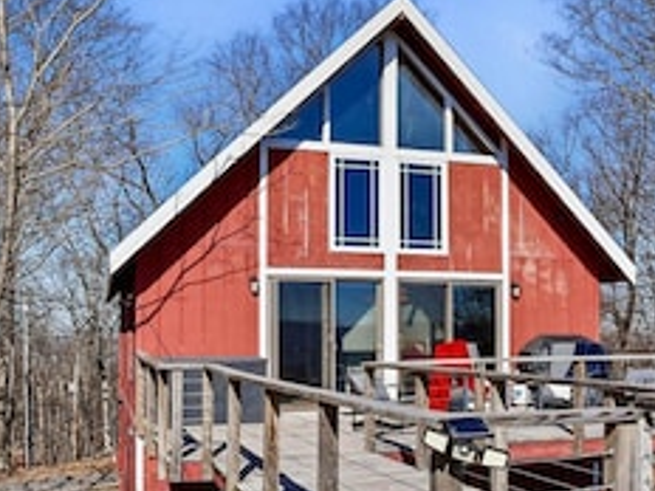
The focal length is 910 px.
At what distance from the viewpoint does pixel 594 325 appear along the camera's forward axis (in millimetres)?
12800

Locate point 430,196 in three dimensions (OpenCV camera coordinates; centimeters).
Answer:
(141, -62, 1224)

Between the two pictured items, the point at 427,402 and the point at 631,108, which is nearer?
the point at 427,402

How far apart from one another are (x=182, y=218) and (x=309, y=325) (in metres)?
2.04

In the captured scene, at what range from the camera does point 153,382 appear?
10.5 meters

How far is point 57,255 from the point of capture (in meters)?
28.8

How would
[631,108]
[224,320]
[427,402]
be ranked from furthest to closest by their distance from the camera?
1. [631,108]
2. [224,320]
3. [427,402]

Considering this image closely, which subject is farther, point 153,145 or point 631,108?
point 631,108

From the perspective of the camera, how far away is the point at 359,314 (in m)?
12.0

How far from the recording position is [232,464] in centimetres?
725

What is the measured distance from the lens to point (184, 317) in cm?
1137

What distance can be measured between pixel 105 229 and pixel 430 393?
21108 millimetres

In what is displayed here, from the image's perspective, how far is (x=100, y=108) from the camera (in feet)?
40.6

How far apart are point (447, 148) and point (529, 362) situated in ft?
10.6

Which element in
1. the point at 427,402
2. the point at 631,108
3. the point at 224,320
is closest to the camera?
the point at 427,402

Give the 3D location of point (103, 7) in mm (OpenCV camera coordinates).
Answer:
(-2739, -2911, 12366)

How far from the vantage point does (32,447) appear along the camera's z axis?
3592cm

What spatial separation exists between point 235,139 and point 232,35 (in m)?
20.9

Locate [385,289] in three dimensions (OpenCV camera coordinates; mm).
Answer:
(795, 605, 12001)

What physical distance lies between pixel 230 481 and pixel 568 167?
25429 millimetres

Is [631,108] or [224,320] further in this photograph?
[631,108]

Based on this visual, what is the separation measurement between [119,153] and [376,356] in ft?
13.8

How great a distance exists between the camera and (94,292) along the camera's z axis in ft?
99.6
